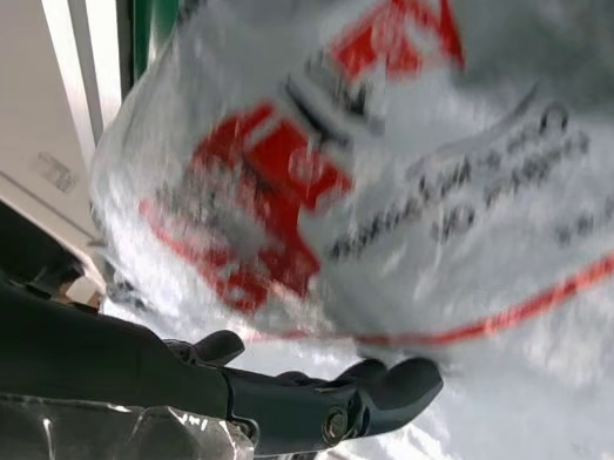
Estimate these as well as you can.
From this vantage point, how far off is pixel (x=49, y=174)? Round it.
71 cm

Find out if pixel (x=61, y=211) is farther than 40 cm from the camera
yes

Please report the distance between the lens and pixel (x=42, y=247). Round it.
73 cm

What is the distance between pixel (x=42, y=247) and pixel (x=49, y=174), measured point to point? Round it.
11 cm

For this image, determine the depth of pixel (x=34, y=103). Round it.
73 cm

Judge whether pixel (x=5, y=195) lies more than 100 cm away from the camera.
no

